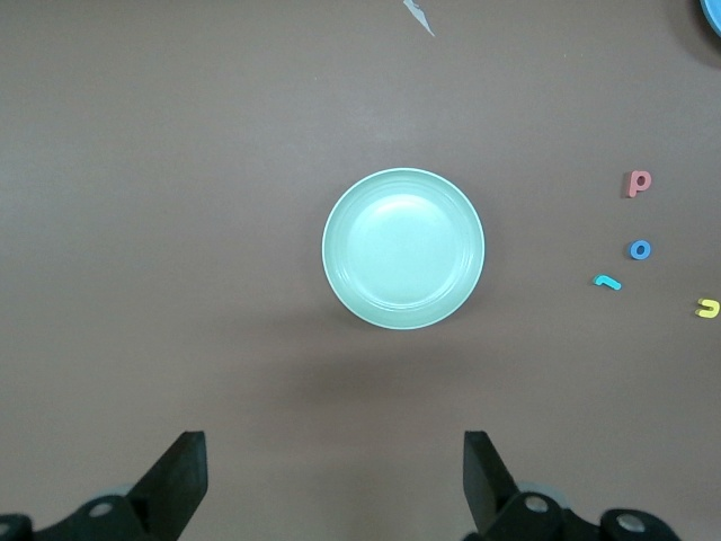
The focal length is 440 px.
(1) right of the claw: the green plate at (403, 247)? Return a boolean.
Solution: true
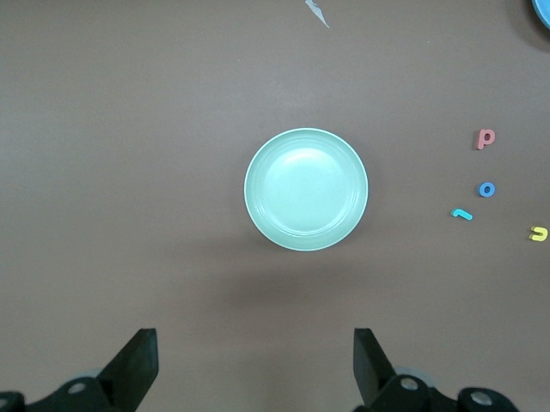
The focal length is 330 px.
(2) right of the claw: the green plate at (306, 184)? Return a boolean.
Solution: true
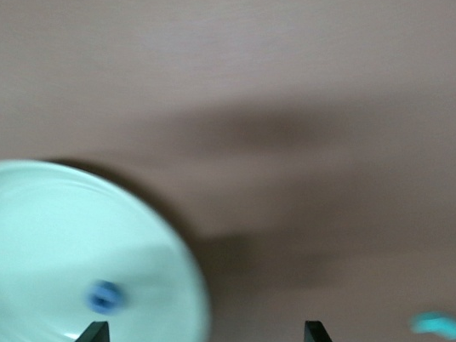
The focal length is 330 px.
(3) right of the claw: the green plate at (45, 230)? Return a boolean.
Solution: false
